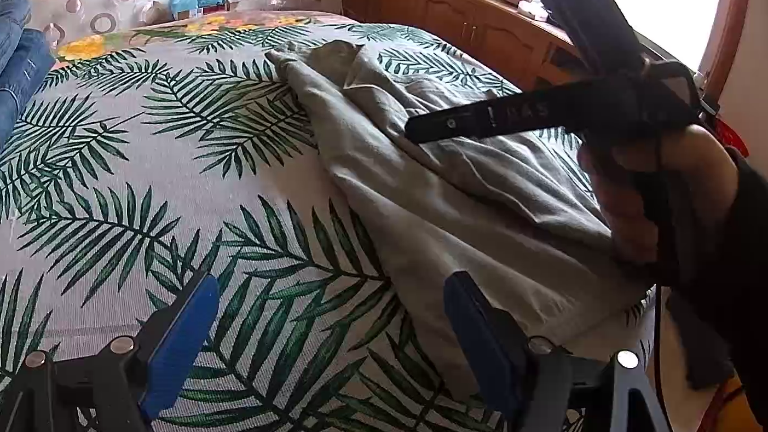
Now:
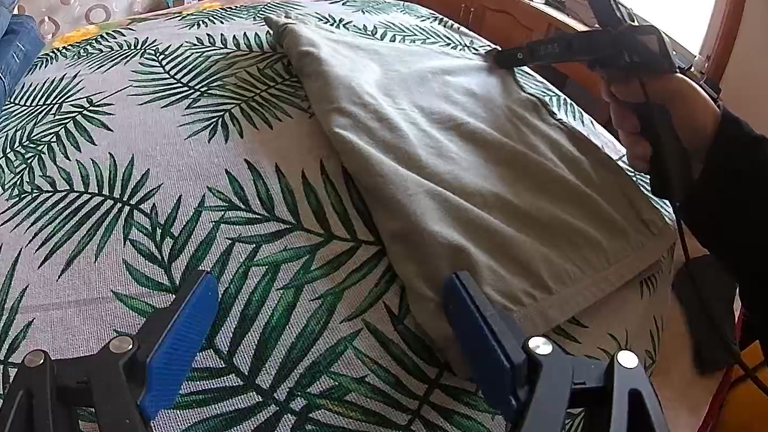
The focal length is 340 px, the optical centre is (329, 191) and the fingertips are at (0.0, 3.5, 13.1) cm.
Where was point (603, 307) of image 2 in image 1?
[590, 336]
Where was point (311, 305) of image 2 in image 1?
[321, 335]
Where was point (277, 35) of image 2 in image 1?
[279, 71]
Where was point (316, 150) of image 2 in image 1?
[324, 190]
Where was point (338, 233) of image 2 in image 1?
[346, 269]
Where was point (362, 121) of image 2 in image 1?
[366, 166]
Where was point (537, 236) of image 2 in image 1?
[529, 269]
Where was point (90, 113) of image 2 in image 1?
[104, 139]
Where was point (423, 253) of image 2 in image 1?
[425, 282]
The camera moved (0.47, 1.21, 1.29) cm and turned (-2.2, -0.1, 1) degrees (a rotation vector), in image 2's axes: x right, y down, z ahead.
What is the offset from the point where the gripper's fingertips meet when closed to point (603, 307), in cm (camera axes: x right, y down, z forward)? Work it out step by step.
Same point in image 1: (590, 336)
Lens distortion: too large to triangulate
Depth by eye ≈ 12.0 cm
Right of the camera ≈ 13.6 cm
Down from the camera ≈ 5.8 cm
Offset = (right, down, depth) − fingertips = (13.6, 5.8, 12.0) − (0.0, 3.5, 13.1) = (13.6, 2.3, -1.1) cm
Is that point where the fingertips would close? no
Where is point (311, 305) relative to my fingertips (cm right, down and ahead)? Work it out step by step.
Same point in image 1: (321, 335)
Lens distortion: too large to triangulate
Depth by eye ≈ 11.7 cm
Right of the camera ≈ -0.7 cm
Down from the camera ≈ 4.1 cm
Offset = (right, down, depth) − fingertips = (-0.7, 4.1, 11.7) − (0.0, 3.5, 13.1) = (-0.7, 0.6, -1.4) cm
Is that point where the fingertips would close? yes
